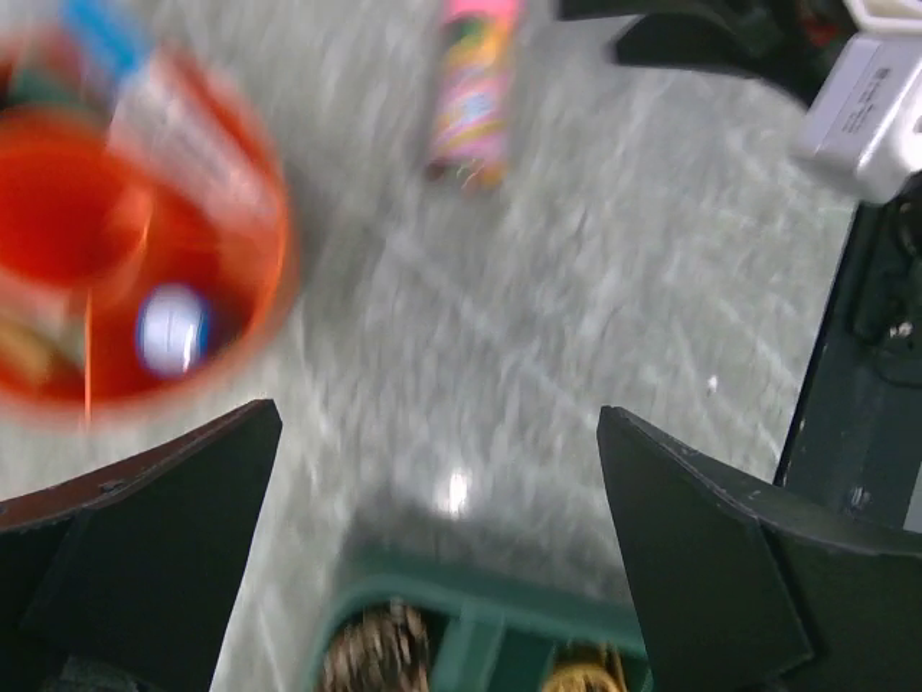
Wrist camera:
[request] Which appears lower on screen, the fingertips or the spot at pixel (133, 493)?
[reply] the spot at pixel (133, 493)
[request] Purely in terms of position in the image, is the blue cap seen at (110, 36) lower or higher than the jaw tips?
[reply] higher
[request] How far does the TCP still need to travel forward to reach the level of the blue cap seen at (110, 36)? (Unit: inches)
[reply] 5.3 inches
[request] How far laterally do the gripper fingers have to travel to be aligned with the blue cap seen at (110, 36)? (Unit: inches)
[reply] left: 4.8 inches
